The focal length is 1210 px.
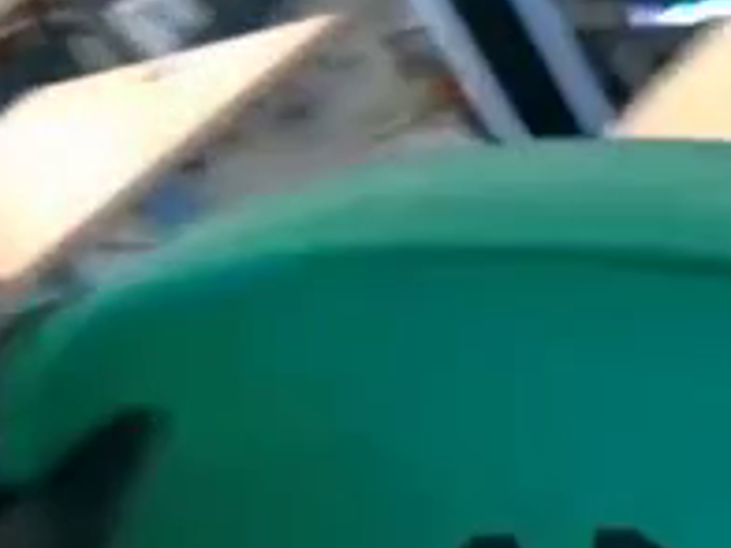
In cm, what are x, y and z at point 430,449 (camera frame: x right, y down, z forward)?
(1.1, 2.9, 19.7)

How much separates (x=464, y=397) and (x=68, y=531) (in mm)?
68

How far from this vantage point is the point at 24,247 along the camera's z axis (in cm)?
208.6

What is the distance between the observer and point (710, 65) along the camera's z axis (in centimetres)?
126.5

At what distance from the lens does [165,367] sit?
19.4cm

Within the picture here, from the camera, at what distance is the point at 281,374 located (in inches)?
7.56

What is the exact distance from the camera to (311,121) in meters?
4.56

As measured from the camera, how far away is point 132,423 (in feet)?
0.67

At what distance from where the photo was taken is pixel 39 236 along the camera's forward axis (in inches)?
82.11

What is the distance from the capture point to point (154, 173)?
6.845 feet

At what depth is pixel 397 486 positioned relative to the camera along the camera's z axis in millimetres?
206

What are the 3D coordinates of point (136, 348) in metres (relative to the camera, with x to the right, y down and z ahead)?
(-0.035, 0.012, 0.190)

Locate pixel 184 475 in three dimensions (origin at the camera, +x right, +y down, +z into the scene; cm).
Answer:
(-3.1, 3.6, 21.3)
